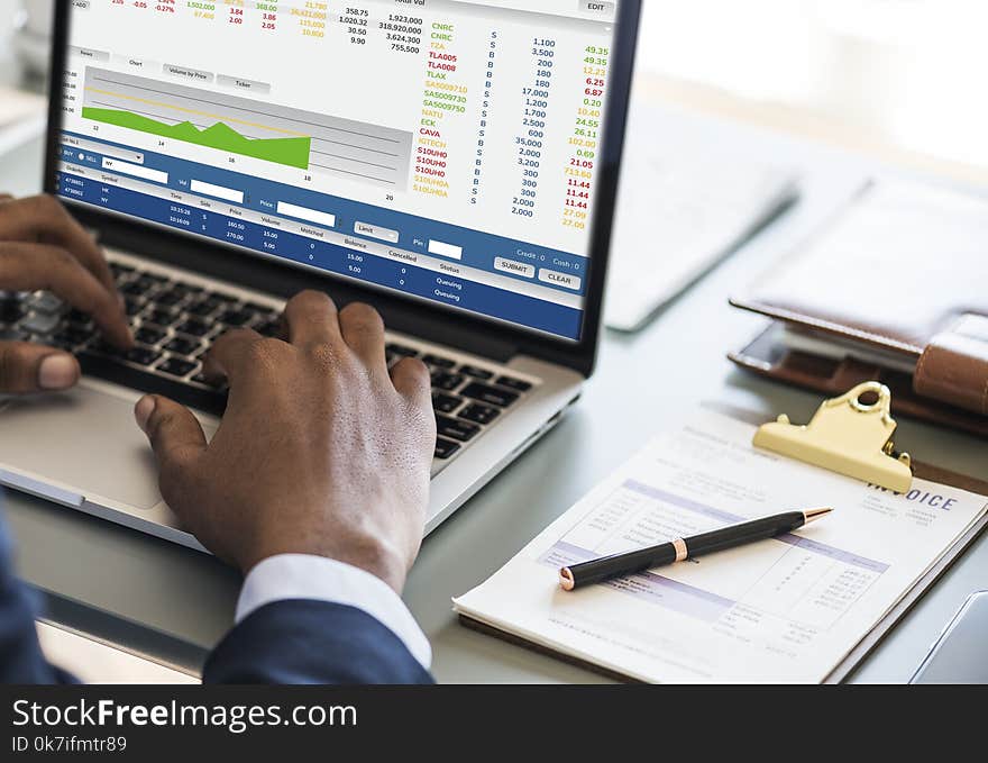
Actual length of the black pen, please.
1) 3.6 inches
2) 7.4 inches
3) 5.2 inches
3
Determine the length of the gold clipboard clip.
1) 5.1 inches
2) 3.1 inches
2
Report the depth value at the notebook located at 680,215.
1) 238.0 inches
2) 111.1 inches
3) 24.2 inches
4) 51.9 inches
4
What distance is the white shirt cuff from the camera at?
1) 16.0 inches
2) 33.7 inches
2
